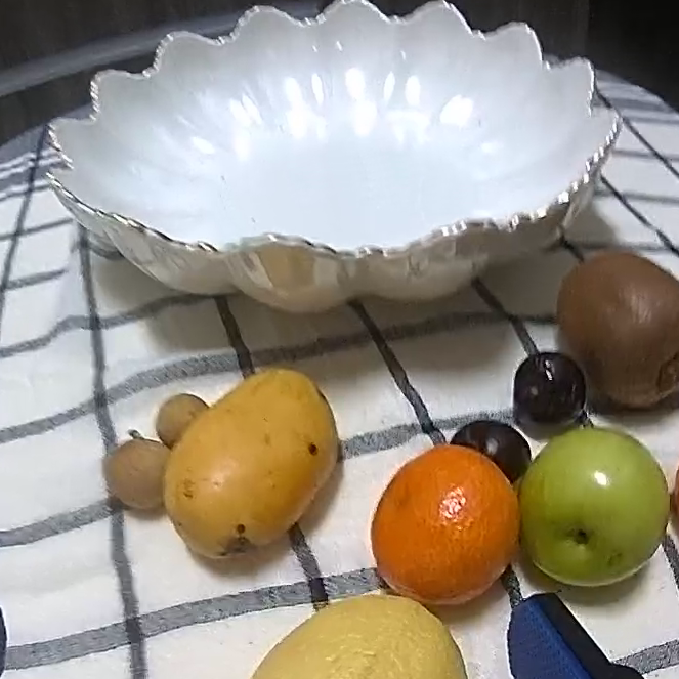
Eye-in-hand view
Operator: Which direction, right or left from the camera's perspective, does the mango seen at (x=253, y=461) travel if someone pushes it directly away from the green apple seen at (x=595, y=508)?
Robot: left
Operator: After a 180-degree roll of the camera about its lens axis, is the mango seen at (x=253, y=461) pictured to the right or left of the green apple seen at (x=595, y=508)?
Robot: right
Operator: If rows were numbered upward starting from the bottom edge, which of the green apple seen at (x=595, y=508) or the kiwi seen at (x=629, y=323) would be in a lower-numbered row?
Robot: the green apple
